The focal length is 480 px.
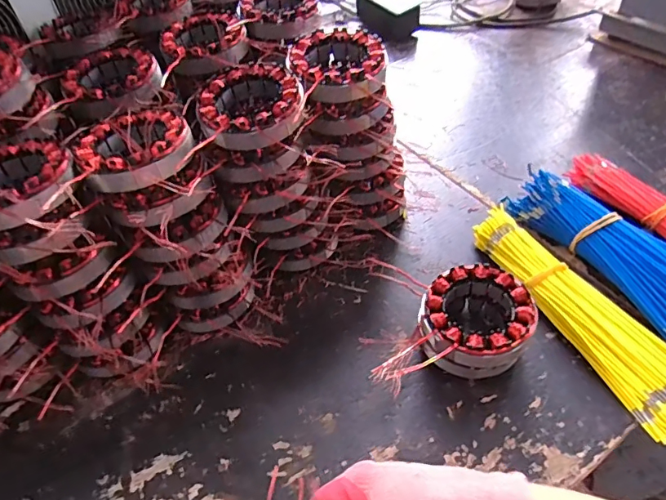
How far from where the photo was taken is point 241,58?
0.494m

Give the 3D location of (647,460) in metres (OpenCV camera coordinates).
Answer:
(0.571, 0.381, 0.863)

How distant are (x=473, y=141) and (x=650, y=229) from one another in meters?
0.232

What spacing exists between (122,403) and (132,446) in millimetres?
46

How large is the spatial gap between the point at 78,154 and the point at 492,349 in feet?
1.135

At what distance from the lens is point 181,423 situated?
0.401 meters

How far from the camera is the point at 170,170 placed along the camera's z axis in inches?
14.03

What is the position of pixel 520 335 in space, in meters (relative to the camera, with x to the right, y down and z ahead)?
(0.142, 0.065, 0.361)

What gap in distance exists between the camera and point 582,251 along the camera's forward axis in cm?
46.7

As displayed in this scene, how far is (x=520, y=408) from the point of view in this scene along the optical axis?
38.5cm

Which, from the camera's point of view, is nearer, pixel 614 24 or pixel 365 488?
pixel 365 488

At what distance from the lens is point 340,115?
42.8 cm

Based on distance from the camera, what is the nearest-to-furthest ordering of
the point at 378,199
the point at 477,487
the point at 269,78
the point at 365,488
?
the point at 477,487 < the point at 365,488 < the point at 269,78 < the point at 378,199

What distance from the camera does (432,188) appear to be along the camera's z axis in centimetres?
57.2

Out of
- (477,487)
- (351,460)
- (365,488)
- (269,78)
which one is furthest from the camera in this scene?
(269,78)

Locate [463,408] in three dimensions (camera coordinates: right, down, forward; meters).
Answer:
(0.107, 0.129, 0.390)

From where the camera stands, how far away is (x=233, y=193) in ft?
1.349

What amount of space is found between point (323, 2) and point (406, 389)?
806 millimetres

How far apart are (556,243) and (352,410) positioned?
0.901 ft

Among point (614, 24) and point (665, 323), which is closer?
point (665, 323)

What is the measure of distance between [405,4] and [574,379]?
79.4cm

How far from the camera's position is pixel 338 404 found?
40.3 centimetres
